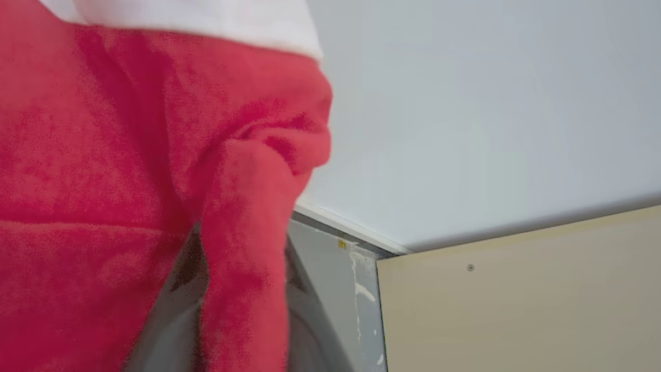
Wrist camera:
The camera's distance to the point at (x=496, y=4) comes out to 0.406m.
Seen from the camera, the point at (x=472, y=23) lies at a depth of 0.422m.
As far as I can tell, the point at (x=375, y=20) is 0.402m from the camera.
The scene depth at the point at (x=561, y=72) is 0.458m.
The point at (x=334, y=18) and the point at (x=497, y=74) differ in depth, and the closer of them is the point at (x=334, y=18).
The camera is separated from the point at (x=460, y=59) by 0.457m.
